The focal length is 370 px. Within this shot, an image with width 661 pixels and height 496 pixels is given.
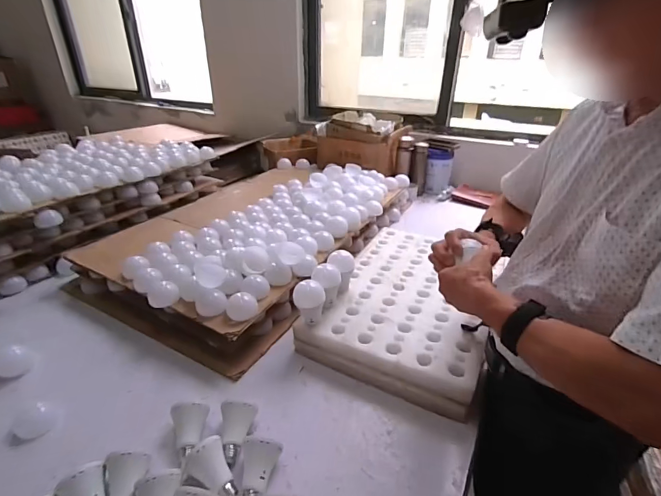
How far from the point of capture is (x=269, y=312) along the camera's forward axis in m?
0.870

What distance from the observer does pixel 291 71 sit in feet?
6.966

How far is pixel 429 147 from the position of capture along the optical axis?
1566 mm

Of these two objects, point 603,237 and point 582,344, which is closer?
point 582,344

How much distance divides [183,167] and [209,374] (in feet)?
3.007

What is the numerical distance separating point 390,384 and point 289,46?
77.03 inches

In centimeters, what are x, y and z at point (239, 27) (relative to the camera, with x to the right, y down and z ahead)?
(-50.8, -122.9, 205.2)

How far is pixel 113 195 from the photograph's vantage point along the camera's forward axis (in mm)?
1192

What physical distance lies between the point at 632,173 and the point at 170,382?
2.700 feet

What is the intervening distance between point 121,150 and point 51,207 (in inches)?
18.68

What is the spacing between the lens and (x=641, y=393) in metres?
0.367

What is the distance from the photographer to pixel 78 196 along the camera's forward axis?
1.106 metres

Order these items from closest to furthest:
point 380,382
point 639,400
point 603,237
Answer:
point 639,400, point 603,237, point 380,382

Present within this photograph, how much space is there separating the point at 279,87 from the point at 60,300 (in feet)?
5.447

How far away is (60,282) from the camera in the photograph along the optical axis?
1.053 metres

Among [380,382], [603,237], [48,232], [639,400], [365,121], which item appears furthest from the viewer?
[365,121]

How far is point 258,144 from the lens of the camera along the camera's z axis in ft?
6.019

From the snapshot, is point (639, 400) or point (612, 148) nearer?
point (639, 400)

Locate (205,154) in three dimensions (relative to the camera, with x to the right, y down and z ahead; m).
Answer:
(-0.504, -0.379, 1.480)

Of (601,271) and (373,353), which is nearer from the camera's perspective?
(601,271)

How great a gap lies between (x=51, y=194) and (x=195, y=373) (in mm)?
746

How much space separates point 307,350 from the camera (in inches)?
30.03

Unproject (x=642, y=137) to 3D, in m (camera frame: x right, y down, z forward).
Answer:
(0.371, -0.132, 0.445)
